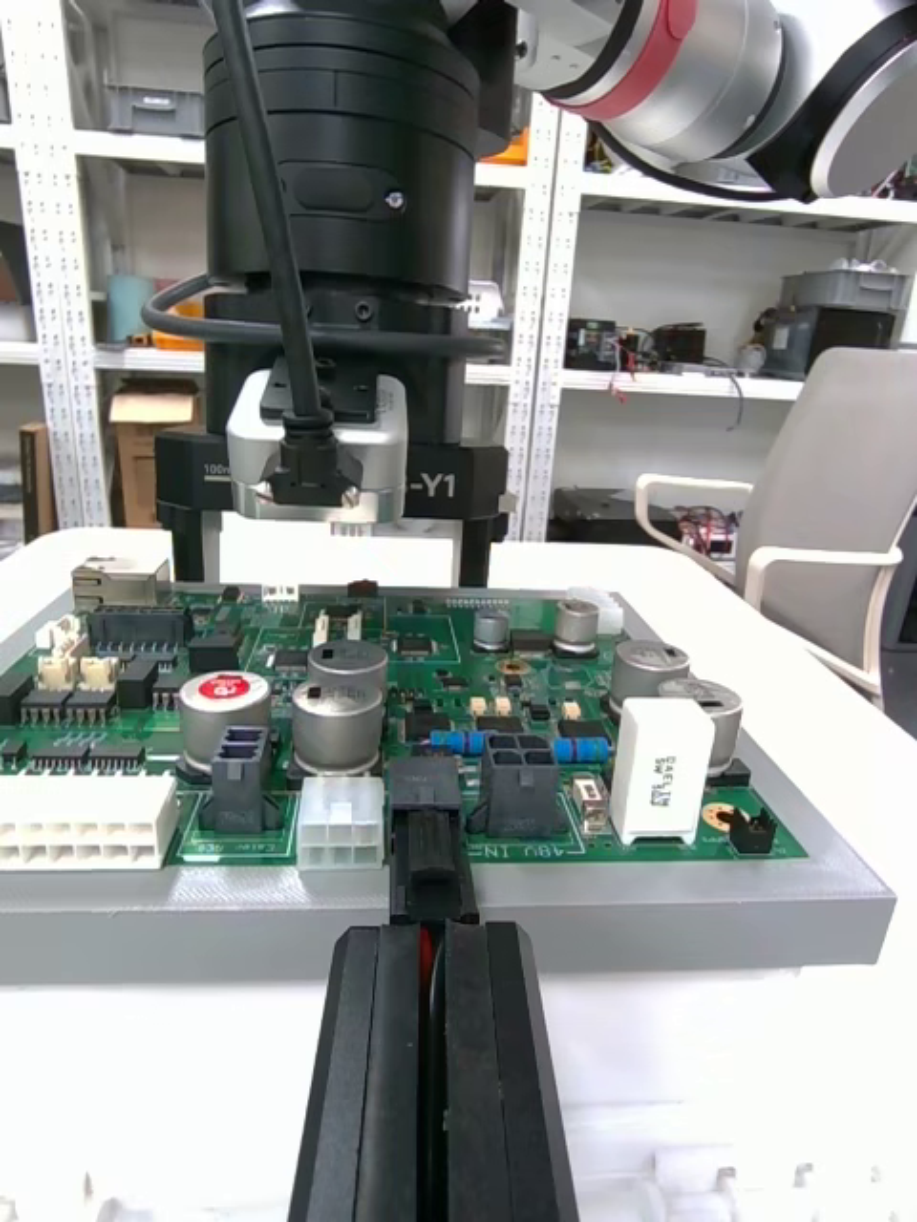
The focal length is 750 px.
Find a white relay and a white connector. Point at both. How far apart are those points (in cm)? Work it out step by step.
White relay: pixel (660, 764), depth ≈ 14.5 cm
White connector: pixel (344, 825), depth ≈ 13.5 cm
Difference in the image plane ≈ 6.0 cm
Depth difference = 14.5 - 13.5 = 1.0 cm
Distance = √(difference in the image plane² + depth difference²) = √(6.0² + 1.0²) = 6.1 cm
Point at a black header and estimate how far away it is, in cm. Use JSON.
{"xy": [426, 787], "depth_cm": 14.1}
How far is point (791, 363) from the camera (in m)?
2.426
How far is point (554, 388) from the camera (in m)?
2.103
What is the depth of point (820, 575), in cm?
110.5
